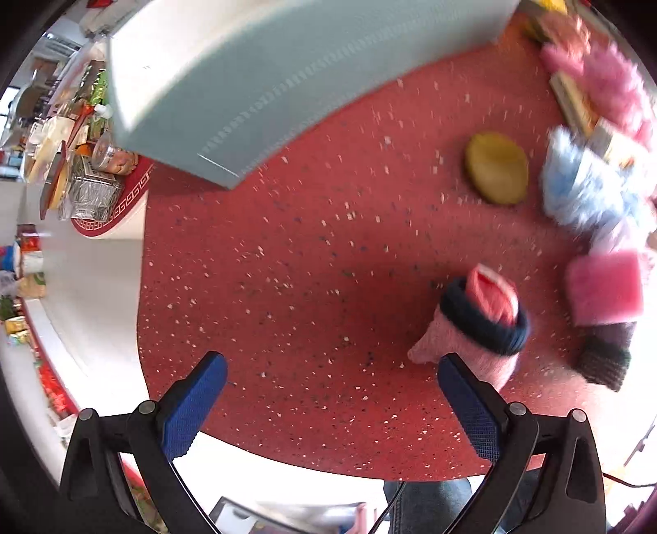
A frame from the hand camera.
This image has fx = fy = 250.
(1) camera distance: the surface at 234,109 less than the surface at 299,248? Yes or no?
Solution: Yes.
(2) Is the surface at 418,249 more in the foreground than the surface at 120,344? Yes or no?
Solution: Yes.
(3) Where along the depth axis is the surface at 439,185, counting from the camera in cm? Round it. Just the number.
Solution: 15
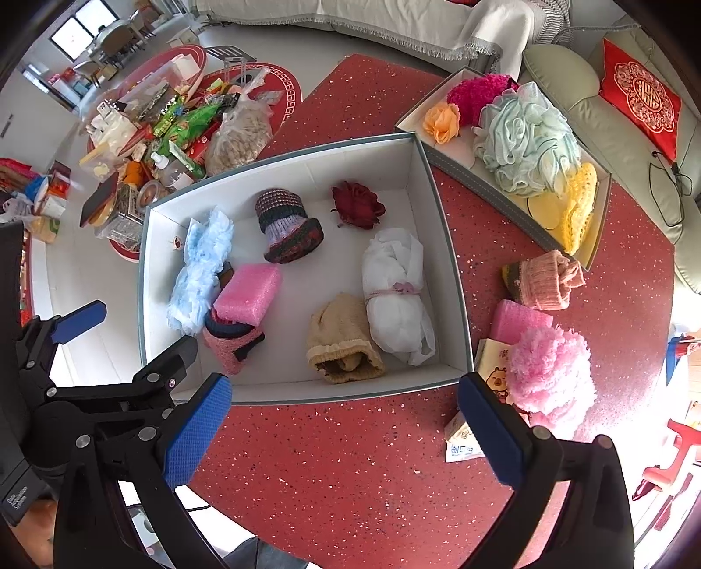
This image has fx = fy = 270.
(4) camera distance: the surface at 497,408 less than the surface at 380,351? Yes or no?
Solution: Yes.
(5) Is the surface at 405,310 more in the foreground than the surface at 355,447? Yes or no?
Solution: Yes.
(6) Where along the depth axis is the surface at 299,314, counting from the camera in cm? Round it. Just the number.
Solution: 29
